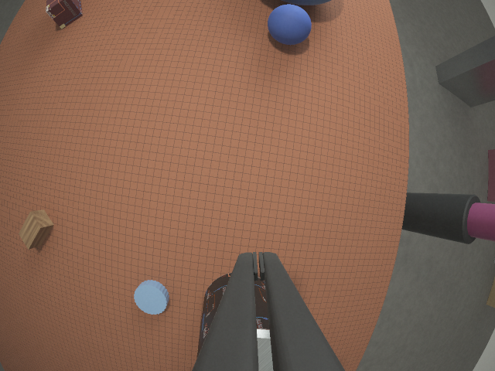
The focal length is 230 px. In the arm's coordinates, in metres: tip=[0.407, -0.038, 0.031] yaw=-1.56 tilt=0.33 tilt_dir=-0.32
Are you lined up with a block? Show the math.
Block: at (35, 229)
Spot straight below the gripper: (236, 216)
Error right in the image ~ -0.233 m
Error up in the image ~ -0.015 m
Image right, in the arm's axes = (cos(yaw), sin(yaw)) = (cos(-1.56), sin(-1.56)) = (0.011, -1.000)
Image up, in the arm's axes = (-sin(yaw), cos(yaw)) = (1.000, 0.011)
Move = error right * image right + error up * image up = -0.233 * (0.011, -1.000) + (-0.015) * (1.000, 0.011) = (-0.018, 0.233) m
Goal = tip + move = (0.407, -0.038) + (-0.018, 0.233) = (0.389, 0.195) m
Length of the move = sqrt((-0.018)**2 + 0.233**2) = 0.234 m
Lined up (within 0.02 m)? 0.234 >= 0.02, so no
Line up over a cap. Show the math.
Cap: at (151, 297)
Spot straight below the gripper: (236, 216)
Error right in the image ~ -0.092 m
Error up in the image ~ -0.084 m
Image right, in the arm's axes = (cos(yaw), sin(yaw)) = (cos(-1.56), sin(-1.56)) = (0.011, -1.000)
Image up, in the arm's axes = (-sin(yaw), cos(yaw)) = (1.000, 0.011)
Move = error right * image right + error up * image up = -0.092 * (0.011, -1.000) + (-0.084) * (1.000, 0.011) = (-0.085, 0.091) m
Goal = tip + move = (0.407, -0.038) + (-0.085, 0.091) = (0.322, 0.053) m
Length of the move = sqrt((-0.085)**2 + 0.091**2) = 0.125 m
Lined up before the move (within 0.02 m)? 0.125 >= 0.02, so no
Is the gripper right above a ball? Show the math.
Ball: at (289, 24)
Spot straight below the gripper: (236, 216)
Error right in the image ~ 0.052 m
Error up in the image ~ 0.196 m
Image right, in the arm's axes = (cos(yaw), sin(yaw)) = (cos(-1.56), sin(-1.56)) = (0.011, -1.000)
Image up, in the arm's axes = (-sin(yaw), cos(yaw)) = (1.000, 0.011)
Move = error right * image right + error up * image up = 0.052 * (0.011, -1.000) + 0.196 * (1.000, 0.011) = (0.197, -0.050) m
Goal = tip + move = (0.407, -0.038) + (0.197, -0.050) = (0.604, -0.088) m
Length of the move = sqrt(0.197**2 + (-0.050)**2) = 0.203 m
Lined up (within 0.02 m)? 0.203 >= 0.02, so no
